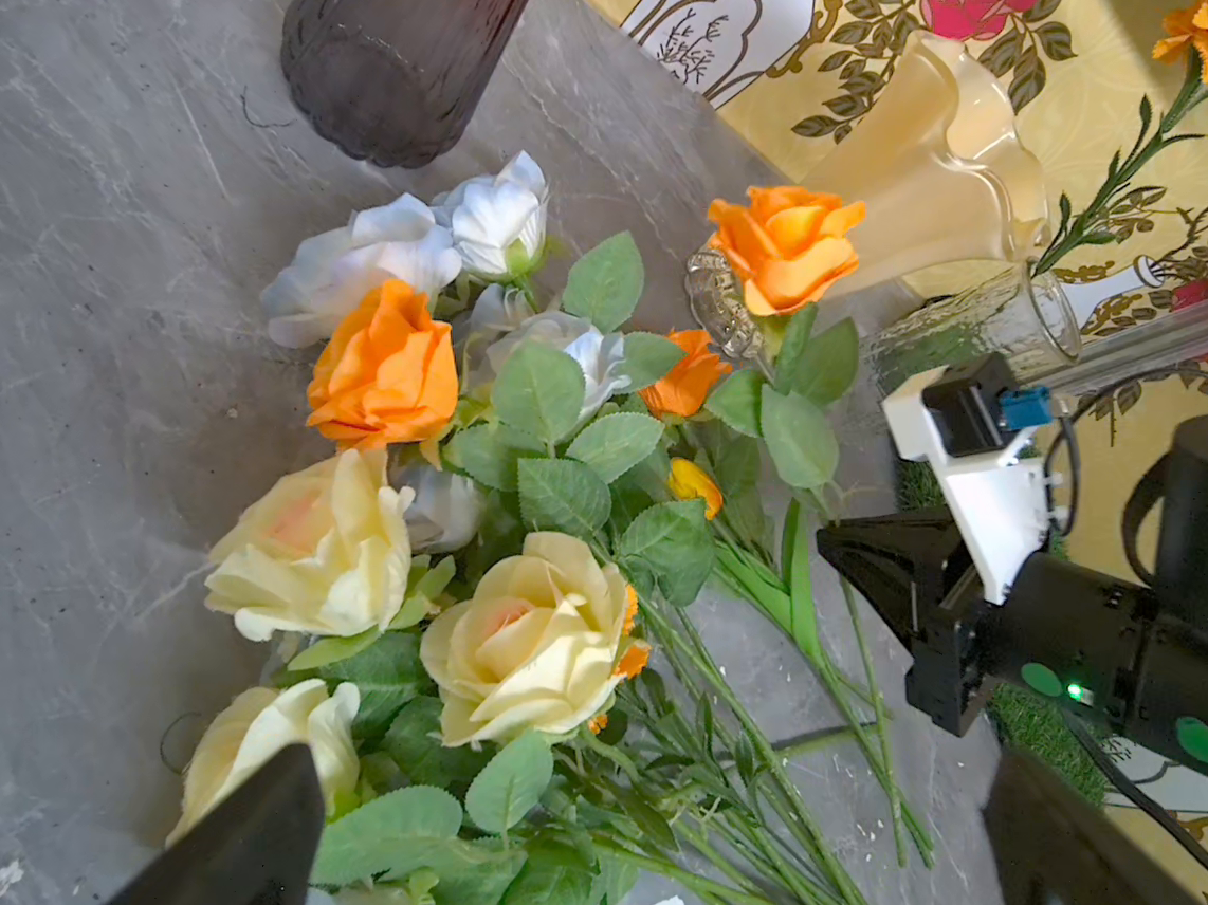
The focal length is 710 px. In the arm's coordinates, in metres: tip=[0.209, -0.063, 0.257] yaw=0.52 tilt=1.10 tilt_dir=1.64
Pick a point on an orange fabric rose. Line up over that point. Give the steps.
Orange fabric rose: at (804, 229)
Going straight down, the gripper lands at: (212, 769)
Gap right in the image ≈ 0.146 m
Gap up in the image ≈ 0.198 m
Image right, in the arm's axes = (cos(yaw), sin(yaw)) = (cos(0.52), sin(0.52)) = (0.868, 0.497)
Image up, in the arm's axes = (-sin(yaw), cos(yaw)) = (-0.497, 0.868)
Move = gap right · image right + gap up · image up = 0.146 · (0.868, 0.497) + 0.198 · (-0.497, 0.868) = (0.028, 0.244) m
Target = tip + move = (0.209, -0.063) + (0.028, 0.244) = (0.237, 0.181) m
Distance to move = √(0.028² + 0.244²) = 0.246 m
Lined up before moving (within 0.02 m)? 0.246 ≥ 0.02, so no
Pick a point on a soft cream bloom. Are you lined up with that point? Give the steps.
Soft cream bloom: at (311, 559)
Going straight down, the gripper lands at: (212, 769)
Gap right in the image ≈ 0.000 m
Gap up in the image ≈ 0.060 m
Image right, in the arm's axes = (cos(yaw), sin(yaw)) = (cos(0.52), sin(0.52)) = (0.868, 0.497)
Image up, in the arm's axes = (-sin(yaw), cos(yaw)) = (-0.497, 0.868)
Move = gap right · image right + gap up · image up = 0.000 · (0.868, 0.497) + 0.060 · (-0.497, 0.868) = (-0.030, 0.052) m
Target = tip + move = (0.209, -0.063) + (-0.030, 0.052) = (0.179, -0.011) m
Distance to move = √((-0.030)² + 0.052²) = 0.060 m
Lined up (within 0.02 m)? 0.060 ≥ 0.02, so no
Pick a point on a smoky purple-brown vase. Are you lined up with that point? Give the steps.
Smoky purple-brown vase: at (402, 18)
Going straight down, the gripper lands at: (212, 769)
Gap right in the image ≈ -0.009 m, ignoring height (the point only appears right of the landing spot because of the viewpoint)
Gap up in the image ≈ 0.297 m
Image right, in the arm's axes = (cos(yaw), sin(yaw)) = (cos(0.52), sin(0.52)) = (0.868, 0.497)
Image up, in the arm's axes = (-sin(yaw), cos(yaw)) = (-0.497, 0.868)
Move = gap right · image right + gap up · image up = -0.009 · (0.868, 0.497) + 0.297 · (-0.497, 0.868) = (-0.155, 0.253) m
Target = tip + move = (0.209, -0.063) + (-0.155, 0.253) = (0.054, 0.190) m
Distance to move = √((-0.155)² + 0.253²) = 0.297 m
Lined up (within 0.02 m)? 0.297 ≥ 0.02, so no
